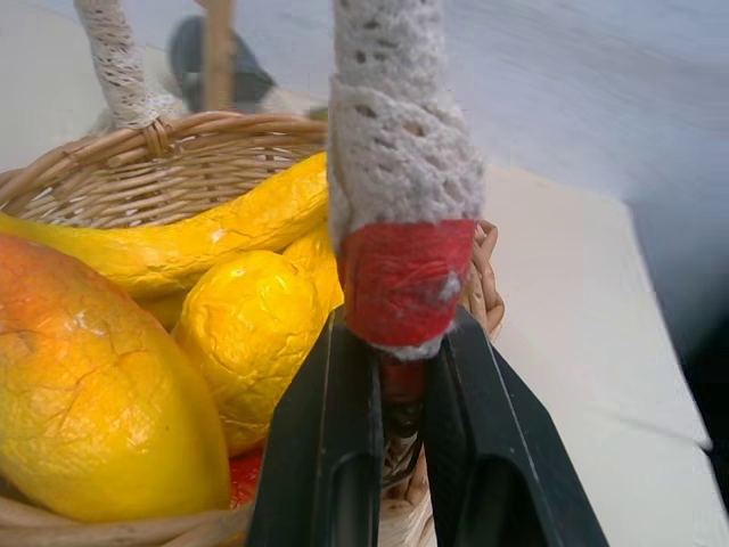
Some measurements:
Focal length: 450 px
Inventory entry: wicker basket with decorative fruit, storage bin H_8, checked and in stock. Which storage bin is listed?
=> The listed storage bin is H_8.
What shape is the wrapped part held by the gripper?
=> It is roughly cylindrical, like a thick rod.
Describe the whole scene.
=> A dark two-jawed gripper is closed around a lace-wrapped part with a red band, in front of a wicker basket. The basket holds yellow and orange fruit-like items with wrinkled, shiny surfaces. A pale surface and a light, blurry background lie behind it.
Please tell me the depth of the spot at [278, 205] as seen from the camera. Give it in millimeters.
=> 207mm.
Estimate depth: the spot at [141, 497]. Give it in millimeters.
=> 102mm.
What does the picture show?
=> The picture shows a gripper holding a white lace-wrapped part with a red band beside a wicker basket of yellow and orange fruit-like items.
How far away from the viewer does the spot @ [402, 171] sit? Give it in millimeters.
=> 57mm.
Depth-wise, how much farther is the spot at [263, 302] than the spot at [542, 456]? Give it in millimeters.
=> 76mm.
